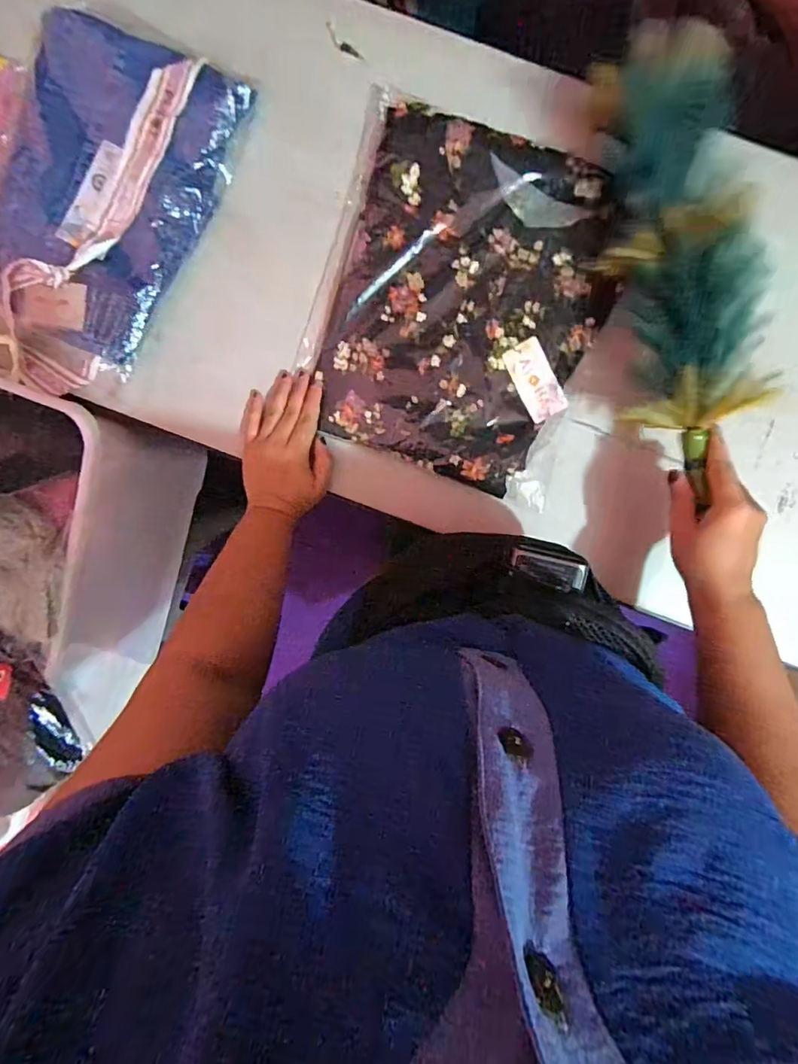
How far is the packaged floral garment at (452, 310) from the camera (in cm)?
49.3
